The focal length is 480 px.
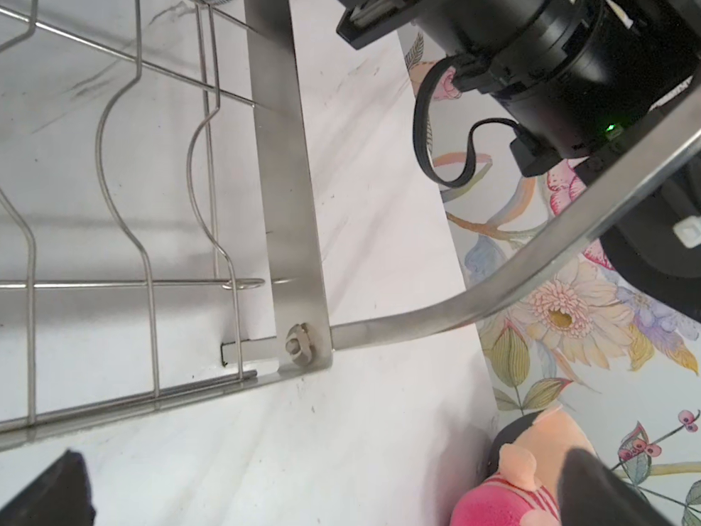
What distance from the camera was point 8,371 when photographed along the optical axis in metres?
0.165

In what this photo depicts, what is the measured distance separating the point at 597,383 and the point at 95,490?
0.502 meters

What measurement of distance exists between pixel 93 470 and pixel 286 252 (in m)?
0.107

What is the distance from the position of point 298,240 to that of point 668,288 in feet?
0.476

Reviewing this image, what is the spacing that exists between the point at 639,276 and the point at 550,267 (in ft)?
0.200

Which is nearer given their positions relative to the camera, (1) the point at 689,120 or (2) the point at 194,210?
(1) the point at 689,120

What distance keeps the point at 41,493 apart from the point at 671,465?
0.590 meters

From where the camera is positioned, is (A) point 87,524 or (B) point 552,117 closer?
(A) point 87,524

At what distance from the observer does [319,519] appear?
28.0cm

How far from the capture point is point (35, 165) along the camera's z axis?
0.179 metres

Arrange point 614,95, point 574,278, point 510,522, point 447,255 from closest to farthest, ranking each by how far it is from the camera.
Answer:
point 614,95
point 510,522
point 447,255
point 574,278

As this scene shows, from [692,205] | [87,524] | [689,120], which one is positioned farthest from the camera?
[692,205]

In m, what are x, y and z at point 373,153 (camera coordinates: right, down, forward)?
(0.018, -0.088, 0.400)

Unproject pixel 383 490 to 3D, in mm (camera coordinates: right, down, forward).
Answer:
(20, 137, 333)

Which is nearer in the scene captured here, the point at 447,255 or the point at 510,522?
the point at 510,522

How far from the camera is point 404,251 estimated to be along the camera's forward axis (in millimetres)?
413

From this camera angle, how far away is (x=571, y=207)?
0.478 feet

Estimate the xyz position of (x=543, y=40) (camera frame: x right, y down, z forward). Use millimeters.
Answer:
(74, -80, 179)

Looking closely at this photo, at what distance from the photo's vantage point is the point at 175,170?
9.17 inches

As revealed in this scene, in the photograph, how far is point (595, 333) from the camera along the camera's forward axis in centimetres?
52.7

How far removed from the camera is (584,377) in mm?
542

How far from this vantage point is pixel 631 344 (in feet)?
1.678

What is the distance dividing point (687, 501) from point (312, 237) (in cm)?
52.1
